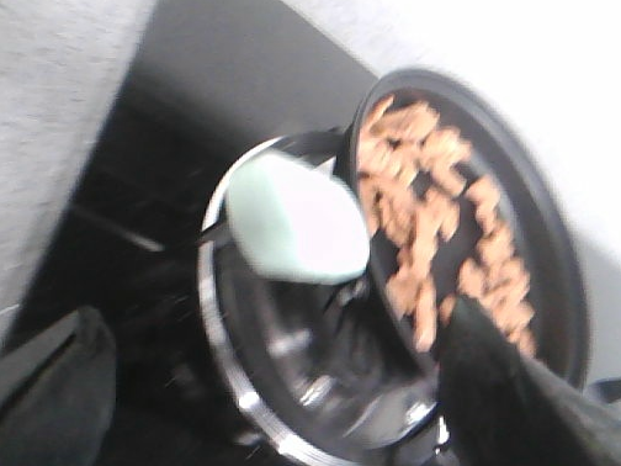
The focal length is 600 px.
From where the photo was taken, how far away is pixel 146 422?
23.2 cm

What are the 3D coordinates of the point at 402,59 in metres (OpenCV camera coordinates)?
(0.069, -0.130, 0.454)

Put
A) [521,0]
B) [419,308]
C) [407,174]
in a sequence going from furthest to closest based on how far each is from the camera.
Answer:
[521,0] > [407,174] > [419,308]

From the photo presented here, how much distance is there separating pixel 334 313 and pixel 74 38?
0.171m

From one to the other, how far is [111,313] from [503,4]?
39.6cm

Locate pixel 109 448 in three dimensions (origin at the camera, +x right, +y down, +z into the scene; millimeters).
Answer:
(-73, 78, 220)

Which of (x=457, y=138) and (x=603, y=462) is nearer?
(x=603, y=462)

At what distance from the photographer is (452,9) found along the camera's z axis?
1.610 feet

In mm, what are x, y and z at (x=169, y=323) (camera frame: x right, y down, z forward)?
(-59, 38, 252)

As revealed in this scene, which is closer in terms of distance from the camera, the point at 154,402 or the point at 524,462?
the point at 524,462

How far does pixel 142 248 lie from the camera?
256 mm

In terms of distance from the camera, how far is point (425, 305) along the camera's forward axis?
0.252 metres

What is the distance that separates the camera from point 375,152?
263mm

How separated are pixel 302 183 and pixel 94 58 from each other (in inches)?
6.56

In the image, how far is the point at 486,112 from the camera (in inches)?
12.68

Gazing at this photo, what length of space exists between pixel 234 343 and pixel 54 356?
0.571ft

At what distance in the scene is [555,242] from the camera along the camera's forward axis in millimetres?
328

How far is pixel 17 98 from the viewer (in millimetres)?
246

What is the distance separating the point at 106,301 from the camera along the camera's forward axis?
23.8 centimetres

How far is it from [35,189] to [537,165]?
252 millimetres

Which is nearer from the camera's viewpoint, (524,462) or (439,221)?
(524,462)

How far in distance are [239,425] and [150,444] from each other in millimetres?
41

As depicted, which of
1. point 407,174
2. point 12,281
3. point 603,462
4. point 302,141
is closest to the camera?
point 603,462
